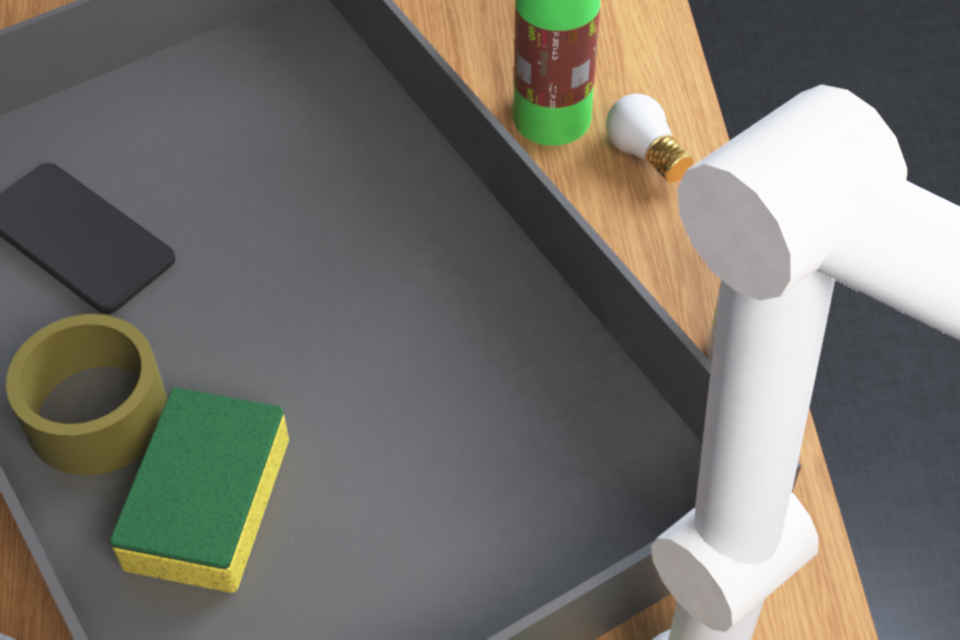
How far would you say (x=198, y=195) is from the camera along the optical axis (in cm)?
107.1

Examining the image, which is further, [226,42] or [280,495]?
[226,42]

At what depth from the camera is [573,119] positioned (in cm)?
108.5

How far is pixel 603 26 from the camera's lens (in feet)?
3.871

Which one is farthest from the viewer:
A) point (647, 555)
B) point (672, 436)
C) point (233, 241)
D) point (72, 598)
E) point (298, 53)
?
point (298, 53)

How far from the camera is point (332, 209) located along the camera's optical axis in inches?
41.81

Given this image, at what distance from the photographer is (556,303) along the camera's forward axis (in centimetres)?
101.0

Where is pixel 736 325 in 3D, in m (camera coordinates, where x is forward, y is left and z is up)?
(0.540, -0.095, -0.002)

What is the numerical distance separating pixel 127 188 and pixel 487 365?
1.011 ft

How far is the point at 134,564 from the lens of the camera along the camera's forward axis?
877mm

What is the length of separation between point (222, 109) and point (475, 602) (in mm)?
456

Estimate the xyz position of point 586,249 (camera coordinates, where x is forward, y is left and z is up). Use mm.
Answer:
(966, -70, 47)

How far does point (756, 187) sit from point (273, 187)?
652 mm

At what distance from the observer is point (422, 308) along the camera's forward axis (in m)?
1.008

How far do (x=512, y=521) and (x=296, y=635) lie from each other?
0.490 feet

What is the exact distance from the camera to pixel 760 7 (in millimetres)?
2487

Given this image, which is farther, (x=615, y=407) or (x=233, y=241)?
(x=233, y=241)

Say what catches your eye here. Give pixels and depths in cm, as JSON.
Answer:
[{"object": "sponge", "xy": [201, 490], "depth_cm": 88.1}, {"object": "phone", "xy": [81, 238], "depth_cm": 103.6}]
